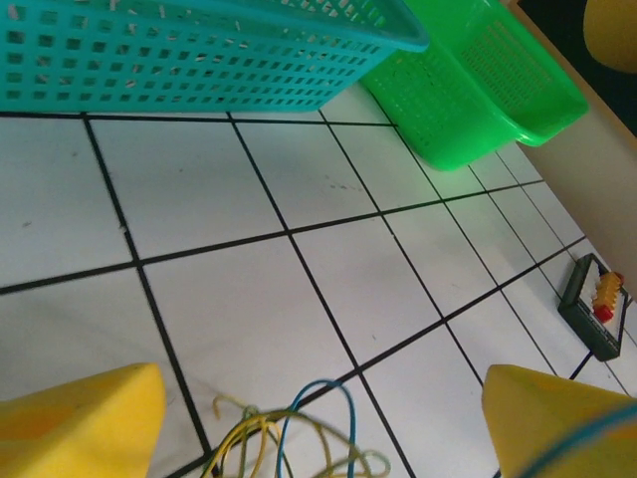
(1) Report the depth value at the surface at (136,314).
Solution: 19.0 centimeters or so.
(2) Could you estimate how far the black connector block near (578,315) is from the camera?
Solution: Around 39.6 centimeters.
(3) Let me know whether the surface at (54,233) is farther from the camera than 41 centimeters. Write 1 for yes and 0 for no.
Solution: 0
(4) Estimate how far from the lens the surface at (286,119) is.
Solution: I'd estimate 33.2 centimeters.
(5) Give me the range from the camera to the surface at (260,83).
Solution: Depth: 26.8 centimeters.
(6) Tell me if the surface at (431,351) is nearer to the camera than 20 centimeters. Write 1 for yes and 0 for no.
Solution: 0
